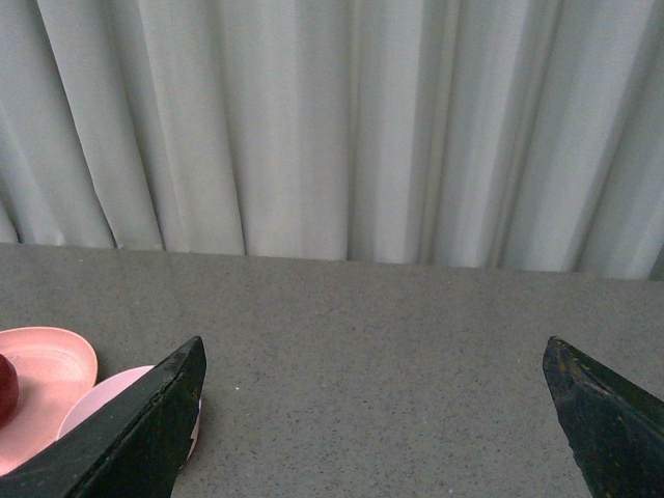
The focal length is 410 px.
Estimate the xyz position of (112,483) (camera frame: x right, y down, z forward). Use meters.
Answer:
(-0.035, 0.037, 0.066)

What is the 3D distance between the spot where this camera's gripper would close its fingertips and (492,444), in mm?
369

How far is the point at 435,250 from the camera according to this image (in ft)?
2.36

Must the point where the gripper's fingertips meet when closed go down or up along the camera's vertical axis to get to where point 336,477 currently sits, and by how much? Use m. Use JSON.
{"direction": "down", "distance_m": 0.179}

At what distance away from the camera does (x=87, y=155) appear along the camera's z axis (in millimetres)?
609

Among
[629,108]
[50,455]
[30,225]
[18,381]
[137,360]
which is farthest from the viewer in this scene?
[30,225]

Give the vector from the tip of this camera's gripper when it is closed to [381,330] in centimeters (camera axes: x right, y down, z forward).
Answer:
(5.6, 7.7, 43.9)

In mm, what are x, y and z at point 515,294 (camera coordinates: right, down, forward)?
(270, 59, 609)

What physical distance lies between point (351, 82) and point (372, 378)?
0.39 m

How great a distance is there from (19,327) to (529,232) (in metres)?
0.77

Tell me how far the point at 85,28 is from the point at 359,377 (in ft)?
1.82

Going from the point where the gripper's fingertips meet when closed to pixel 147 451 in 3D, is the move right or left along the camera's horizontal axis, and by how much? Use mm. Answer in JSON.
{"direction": "left", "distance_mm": 42}

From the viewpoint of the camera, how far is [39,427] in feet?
1.37

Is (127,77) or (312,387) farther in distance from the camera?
(127,77)

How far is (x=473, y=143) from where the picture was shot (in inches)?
23.64

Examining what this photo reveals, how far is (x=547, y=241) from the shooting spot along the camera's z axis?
66.4 cm

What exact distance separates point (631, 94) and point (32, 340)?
0.82m

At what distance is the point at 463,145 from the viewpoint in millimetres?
612

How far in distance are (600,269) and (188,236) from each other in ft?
2.28

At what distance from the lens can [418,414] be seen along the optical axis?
428 mm

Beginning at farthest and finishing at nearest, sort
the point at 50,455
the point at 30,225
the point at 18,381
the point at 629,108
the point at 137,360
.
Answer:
1. the point at 30,225
2. the point at 629,108
3. the point at 137,360
4. the point at 18,381
5. the point at 50,455

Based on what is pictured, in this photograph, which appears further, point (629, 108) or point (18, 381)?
point (629, 108)

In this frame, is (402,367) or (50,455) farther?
(402,367)

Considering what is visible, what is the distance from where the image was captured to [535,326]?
545 mm

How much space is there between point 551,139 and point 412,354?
378 mm

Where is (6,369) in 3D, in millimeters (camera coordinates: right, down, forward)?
(-332, 118, 418)

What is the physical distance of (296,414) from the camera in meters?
0.43
